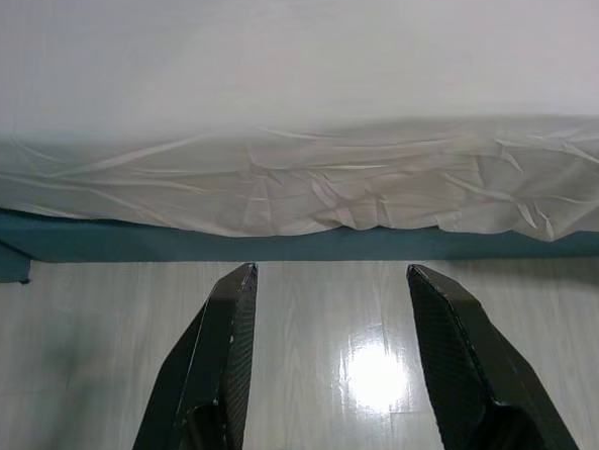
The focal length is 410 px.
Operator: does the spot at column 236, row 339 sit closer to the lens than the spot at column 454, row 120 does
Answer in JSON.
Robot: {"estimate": true}
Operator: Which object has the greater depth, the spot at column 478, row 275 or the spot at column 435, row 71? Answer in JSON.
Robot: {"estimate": "spot at column 478, row 275"}
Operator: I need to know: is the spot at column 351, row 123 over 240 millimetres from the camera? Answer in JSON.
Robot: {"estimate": true}
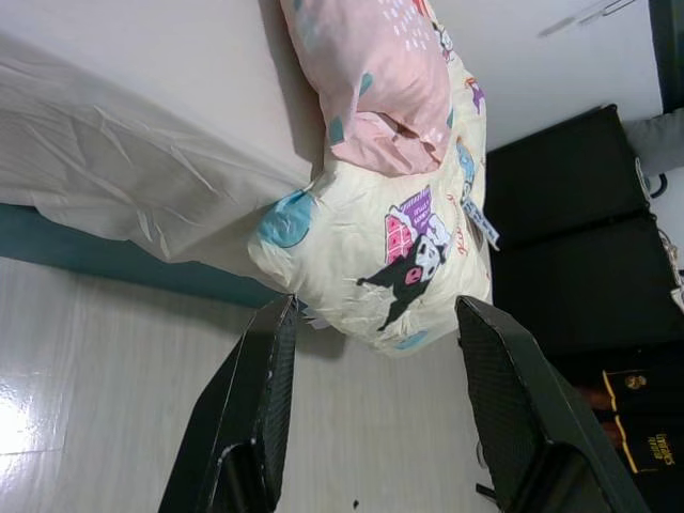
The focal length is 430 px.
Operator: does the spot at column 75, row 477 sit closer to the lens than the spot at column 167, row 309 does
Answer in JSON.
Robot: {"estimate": true}
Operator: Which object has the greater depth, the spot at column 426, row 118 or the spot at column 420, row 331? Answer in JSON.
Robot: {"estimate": "spot at column 420, row 331"}
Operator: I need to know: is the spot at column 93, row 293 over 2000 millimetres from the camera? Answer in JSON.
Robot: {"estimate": false}
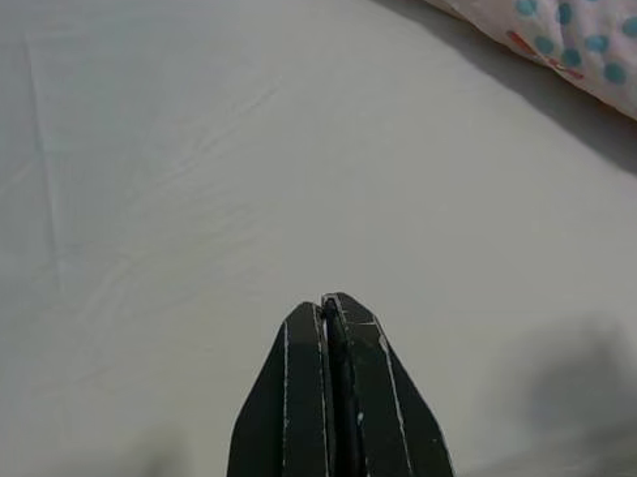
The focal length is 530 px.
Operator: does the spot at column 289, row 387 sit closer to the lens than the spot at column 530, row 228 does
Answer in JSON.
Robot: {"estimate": true}
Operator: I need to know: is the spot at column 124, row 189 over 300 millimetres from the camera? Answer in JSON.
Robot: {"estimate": true}
